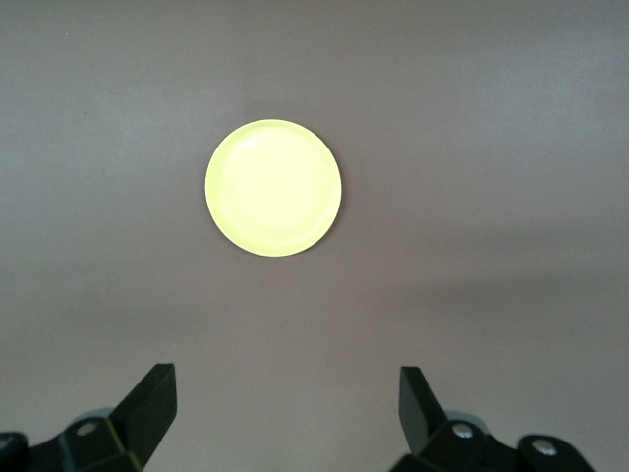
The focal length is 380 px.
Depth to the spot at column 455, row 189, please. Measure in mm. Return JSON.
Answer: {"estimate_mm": 524}
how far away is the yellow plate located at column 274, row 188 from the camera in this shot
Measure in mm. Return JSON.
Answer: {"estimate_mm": 527}
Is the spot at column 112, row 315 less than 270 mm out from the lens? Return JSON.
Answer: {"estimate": false}
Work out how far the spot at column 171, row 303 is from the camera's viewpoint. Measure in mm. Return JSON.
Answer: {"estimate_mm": 574}
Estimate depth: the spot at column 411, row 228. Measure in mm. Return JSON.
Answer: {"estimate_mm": 537}
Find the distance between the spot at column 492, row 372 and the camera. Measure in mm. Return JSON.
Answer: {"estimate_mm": 572}
